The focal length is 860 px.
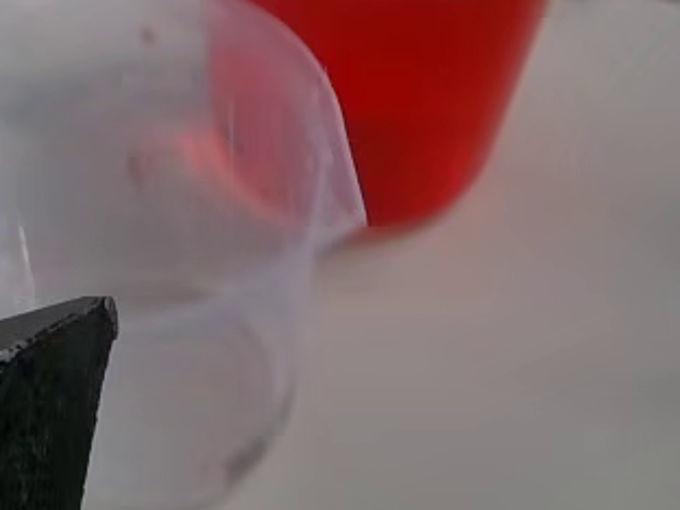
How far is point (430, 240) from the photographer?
0.221 meters

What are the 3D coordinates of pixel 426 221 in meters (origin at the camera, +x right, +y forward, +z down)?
(0.022, 0.225, -0.009)

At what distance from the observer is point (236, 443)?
0.184 meters

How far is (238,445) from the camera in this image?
0.603ft

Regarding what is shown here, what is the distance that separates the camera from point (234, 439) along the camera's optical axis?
184 mm

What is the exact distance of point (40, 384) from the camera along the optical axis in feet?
0.258

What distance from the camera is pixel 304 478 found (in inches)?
7.12

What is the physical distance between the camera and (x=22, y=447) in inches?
2.91

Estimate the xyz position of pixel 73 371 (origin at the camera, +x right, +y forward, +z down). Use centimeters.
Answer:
(-2.7, 8.7, 1.2)

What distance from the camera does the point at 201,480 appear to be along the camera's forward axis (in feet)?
0.584

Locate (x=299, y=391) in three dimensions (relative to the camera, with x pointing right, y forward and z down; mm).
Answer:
(-9, 193, 31)

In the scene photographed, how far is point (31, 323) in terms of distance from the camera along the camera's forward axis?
0.087 metres
